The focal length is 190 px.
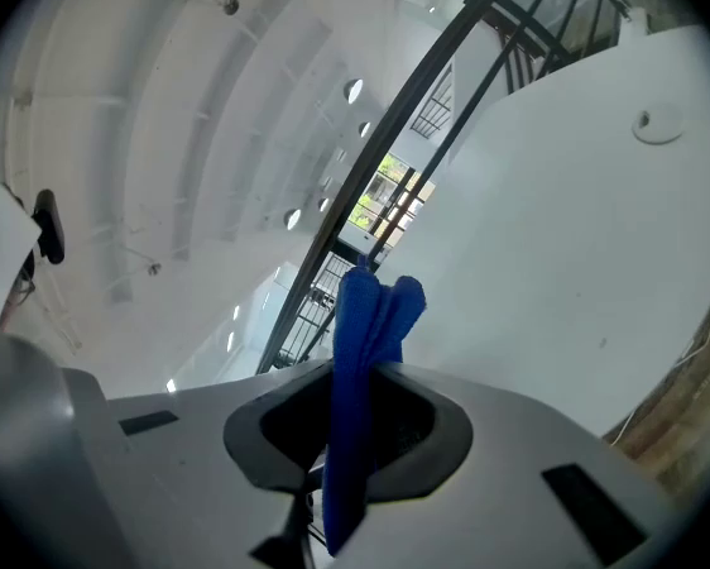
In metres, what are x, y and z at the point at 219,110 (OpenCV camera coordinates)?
(-2.340, -2.919, 2.062)

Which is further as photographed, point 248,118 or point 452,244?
point 248,118

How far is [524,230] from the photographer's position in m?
0.173

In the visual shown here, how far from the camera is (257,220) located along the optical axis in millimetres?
5019

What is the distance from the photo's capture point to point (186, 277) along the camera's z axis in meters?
3.143

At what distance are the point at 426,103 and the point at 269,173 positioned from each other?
4.832 metres

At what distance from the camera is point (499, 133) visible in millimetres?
293

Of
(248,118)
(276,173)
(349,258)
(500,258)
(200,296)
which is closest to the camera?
(500,258)

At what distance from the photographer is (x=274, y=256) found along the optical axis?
5752mm

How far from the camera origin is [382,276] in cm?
61.9

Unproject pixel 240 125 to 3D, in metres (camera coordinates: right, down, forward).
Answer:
(-2.253, -3.061, 2.663)

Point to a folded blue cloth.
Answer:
(370, 318)

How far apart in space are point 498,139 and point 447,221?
22.8 centimetres

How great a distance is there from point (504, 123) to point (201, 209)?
4.663m

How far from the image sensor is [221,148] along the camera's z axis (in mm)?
2664

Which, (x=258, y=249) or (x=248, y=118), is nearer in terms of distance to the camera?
(x=248, y=118)

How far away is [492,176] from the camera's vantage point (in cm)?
27.6

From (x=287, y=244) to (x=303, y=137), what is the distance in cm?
344.5
